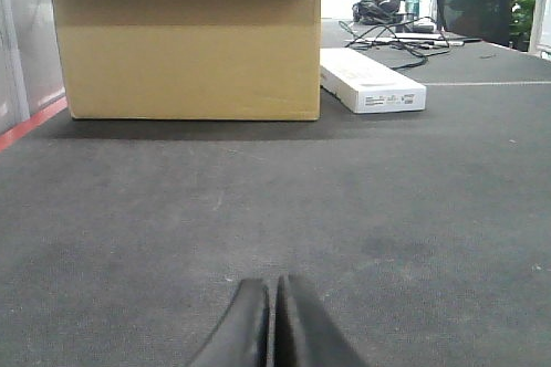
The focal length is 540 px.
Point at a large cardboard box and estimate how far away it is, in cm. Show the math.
Location: (156, 46)
Edges: (59, 48), (319, 48)
Span in the image = 319 − 59 = 260 px
Actual span ≈ 44.0 cm
Distance from the camera = focal length × actual span ÷ span in the image = 540 × 44.0 ÷ 260 = 91.4 cm
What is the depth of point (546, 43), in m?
1.723
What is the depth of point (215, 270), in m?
0.488
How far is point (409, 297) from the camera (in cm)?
44.5
